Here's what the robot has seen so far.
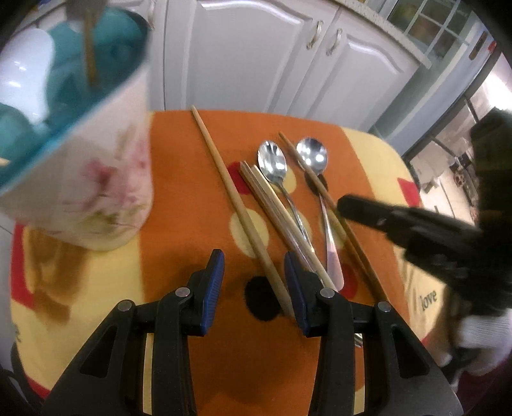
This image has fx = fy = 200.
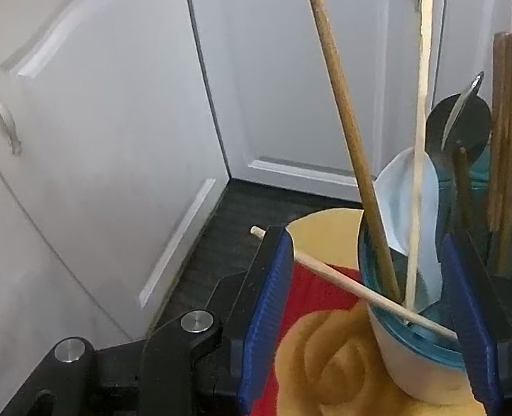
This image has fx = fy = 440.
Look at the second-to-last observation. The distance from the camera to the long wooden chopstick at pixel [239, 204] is 16.3 centimeters.
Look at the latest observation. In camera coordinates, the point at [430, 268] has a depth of 23.0 centimeters.
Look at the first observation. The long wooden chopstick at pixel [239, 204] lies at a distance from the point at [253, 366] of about 12.9 centimeters.
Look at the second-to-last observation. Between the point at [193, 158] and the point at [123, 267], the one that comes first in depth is the point at [123, 267].
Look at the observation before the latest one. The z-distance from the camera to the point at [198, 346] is 11.0 centimeters.
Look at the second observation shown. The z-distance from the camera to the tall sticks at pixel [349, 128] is 17.1 centimeters.
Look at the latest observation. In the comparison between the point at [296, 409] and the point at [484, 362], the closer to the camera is the point at [484, 362].
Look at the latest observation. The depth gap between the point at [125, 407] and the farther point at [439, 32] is 50.3 centimeters.
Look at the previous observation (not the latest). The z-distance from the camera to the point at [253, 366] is 11.1 centimeters.
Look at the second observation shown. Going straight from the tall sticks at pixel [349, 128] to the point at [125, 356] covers 12.5 centimeters.
